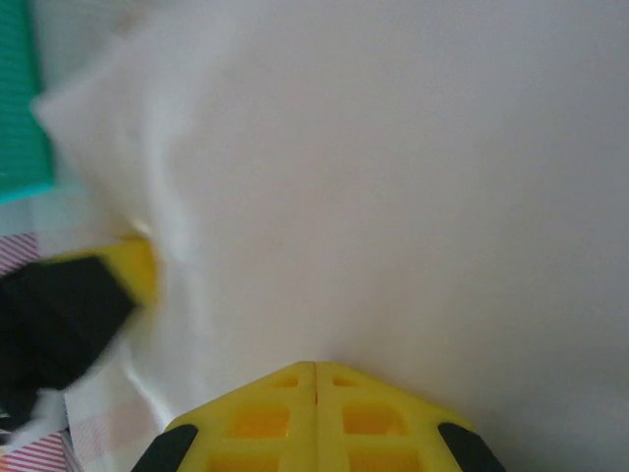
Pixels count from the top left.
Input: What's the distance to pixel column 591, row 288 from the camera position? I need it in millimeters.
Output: Approx. 90 millimeters.
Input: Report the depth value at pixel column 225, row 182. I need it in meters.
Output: Approx. 0.180 meters.
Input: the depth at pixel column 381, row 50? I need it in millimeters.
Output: Approx. 119 millimeters.
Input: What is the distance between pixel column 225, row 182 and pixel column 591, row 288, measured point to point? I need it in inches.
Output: Approx. 5.7 inches.
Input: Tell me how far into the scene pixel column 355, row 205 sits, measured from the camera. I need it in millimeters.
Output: Approx. 135 millimeters.
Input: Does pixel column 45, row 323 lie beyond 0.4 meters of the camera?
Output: No.
